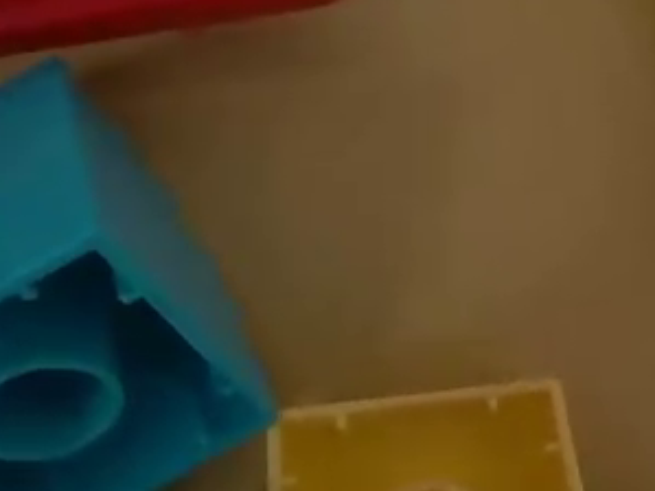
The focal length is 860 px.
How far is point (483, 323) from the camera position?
0.101 metres

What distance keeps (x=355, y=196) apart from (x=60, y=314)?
0.035 m

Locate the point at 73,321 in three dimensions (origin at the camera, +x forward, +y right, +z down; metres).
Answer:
(0.083, -0.023, 0.007)

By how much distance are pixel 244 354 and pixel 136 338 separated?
1.1cm

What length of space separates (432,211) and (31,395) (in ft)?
0.152

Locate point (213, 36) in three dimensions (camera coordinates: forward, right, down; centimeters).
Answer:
(10.3, -1.3, -2.4)

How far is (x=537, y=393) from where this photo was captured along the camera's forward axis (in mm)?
90

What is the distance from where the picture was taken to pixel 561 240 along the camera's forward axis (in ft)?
0.328

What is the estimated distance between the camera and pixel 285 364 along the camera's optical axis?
0.338 ft

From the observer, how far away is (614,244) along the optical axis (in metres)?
0.099

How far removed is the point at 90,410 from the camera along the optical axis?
88 millimetres

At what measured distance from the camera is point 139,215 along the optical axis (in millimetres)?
85

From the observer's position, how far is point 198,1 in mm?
86

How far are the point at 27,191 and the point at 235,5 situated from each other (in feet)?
0.089

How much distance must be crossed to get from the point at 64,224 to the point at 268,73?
0.036 metres

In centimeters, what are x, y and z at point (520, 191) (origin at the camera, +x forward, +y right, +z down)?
(10.0, 2.3, -0.6)

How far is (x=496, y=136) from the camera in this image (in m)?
0.100
